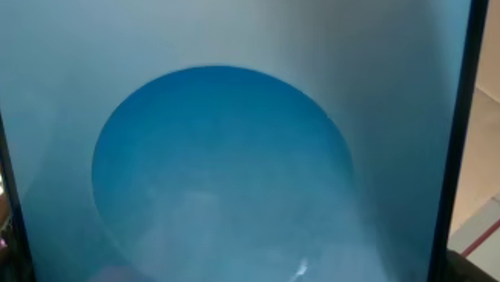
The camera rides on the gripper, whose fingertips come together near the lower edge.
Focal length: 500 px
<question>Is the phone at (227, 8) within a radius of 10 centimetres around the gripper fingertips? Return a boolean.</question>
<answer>True</answer>
